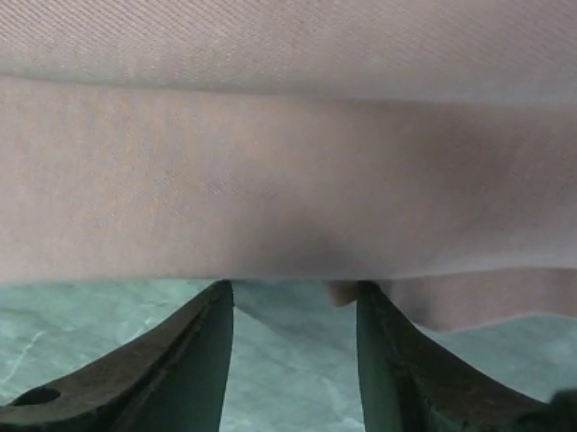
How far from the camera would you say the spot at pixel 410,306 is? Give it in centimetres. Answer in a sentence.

Along the camera's viewing axis, the spot at pixel 410,306 is 14.9 centimetres out.

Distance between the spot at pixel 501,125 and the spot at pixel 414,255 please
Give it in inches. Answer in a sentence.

The vector from the spot at pixel 501,125 to the spot at pixel 414,255 has a length of 1.3 inches.

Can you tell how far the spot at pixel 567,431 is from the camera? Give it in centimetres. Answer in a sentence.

The camera sees the spot at pixel 567,431 at a depth of 3.2 centimetres.

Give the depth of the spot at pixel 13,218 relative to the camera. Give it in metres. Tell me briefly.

The depth of the spot at pixel 13,218 is 0.141 metres.

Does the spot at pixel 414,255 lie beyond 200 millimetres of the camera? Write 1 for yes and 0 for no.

0

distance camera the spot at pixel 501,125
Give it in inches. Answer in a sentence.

From the lens, the spot at pixel 501,125 is about 4.4 inches away.

